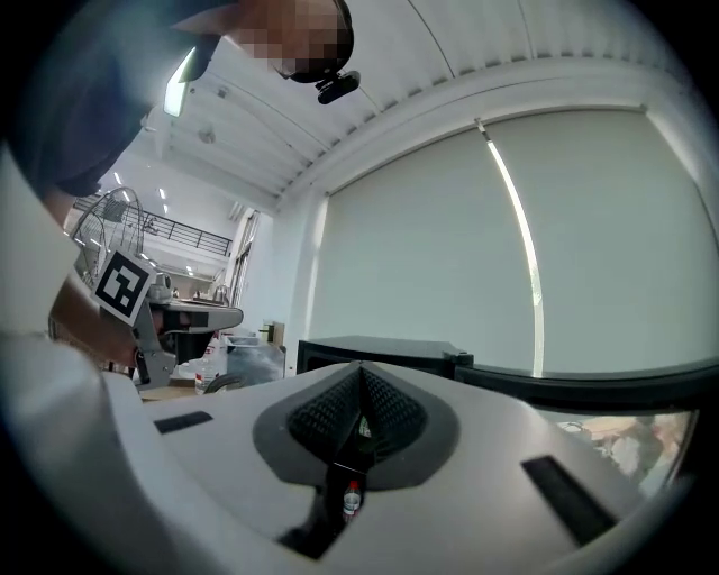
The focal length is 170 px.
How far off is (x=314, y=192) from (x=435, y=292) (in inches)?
82.88

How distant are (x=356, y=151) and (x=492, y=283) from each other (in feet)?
6.773

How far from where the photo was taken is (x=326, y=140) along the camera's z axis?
182.9cm

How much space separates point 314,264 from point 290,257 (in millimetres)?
330

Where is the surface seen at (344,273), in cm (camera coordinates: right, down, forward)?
(-15.8, -7.9, 171.4)

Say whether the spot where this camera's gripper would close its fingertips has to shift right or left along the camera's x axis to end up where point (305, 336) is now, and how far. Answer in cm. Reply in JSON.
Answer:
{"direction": "left", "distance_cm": 63.3}

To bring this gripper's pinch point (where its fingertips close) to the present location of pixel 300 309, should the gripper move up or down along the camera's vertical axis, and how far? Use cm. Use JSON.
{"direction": "down", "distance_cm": 27.5}

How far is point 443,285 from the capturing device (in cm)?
108.3

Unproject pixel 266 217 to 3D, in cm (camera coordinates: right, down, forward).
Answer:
(-200.4, -137.7, 324.1)

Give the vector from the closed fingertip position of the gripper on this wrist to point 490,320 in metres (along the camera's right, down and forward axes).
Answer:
(0.789, 0.184, 0.741)

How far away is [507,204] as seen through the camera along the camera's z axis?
89.2 centimetres

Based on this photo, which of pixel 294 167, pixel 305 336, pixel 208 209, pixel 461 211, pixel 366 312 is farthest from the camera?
pixel 208 209

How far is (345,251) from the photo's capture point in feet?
5.870

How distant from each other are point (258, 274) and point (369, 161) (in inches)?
96.23

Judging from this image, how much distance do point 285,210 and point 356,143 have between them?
1627mm

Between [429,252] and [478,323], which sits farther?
[429,252]

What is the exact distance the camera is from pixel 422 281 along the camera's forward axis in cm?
118.2

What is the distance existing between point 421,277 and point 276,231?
247.0 centimetres

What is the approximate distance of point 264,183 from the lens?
2.588 m

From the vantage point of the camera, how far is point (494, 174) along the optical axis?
0.968m

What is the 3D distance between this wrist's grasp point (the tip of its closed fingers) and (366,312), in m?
1.345

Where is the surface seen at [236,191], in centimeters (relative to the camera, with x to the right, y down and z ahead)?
(-217.7, -158.5, 237.8)

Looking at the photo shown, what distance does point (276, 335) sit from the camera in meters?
1.869

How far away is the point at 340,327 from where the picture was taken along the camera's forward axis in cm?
157.2

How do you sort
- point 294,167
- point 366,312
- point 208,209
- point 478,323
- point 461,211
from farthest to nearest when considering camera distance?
point 208,209, point 294,167, point 366,312, point 461,211, point 478,323

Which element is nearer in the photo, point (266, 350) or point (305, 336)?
point (266, 350)

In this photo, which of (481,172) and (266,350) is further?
(266,350)
